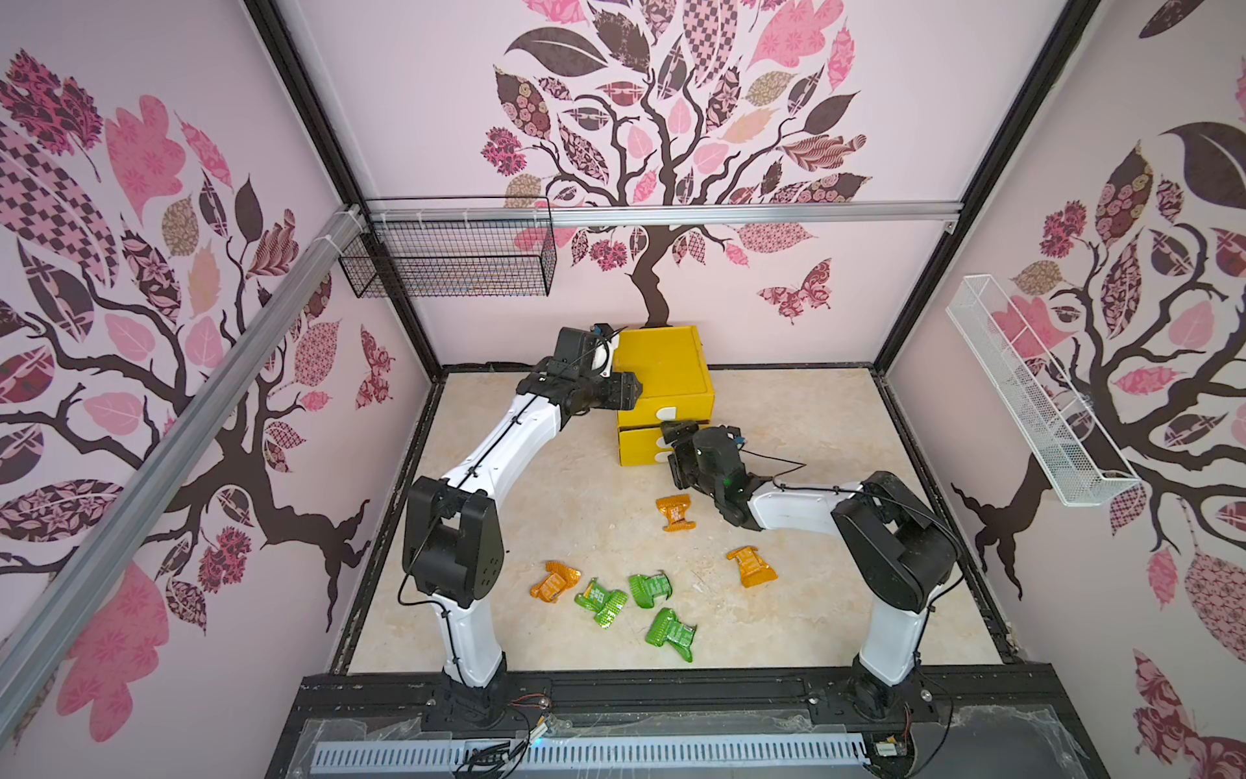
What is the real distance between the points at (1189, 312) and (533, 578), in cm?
102.3
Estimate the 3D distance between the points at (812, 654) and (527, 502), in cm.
60.7
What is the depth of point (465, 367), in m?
1.26
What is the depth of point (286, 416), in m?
0.75
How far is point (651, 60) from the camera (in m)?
0.77
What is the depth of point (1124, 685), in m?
0.65
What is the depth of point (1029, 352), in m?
0.81
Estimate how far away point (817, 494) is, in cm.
59.4
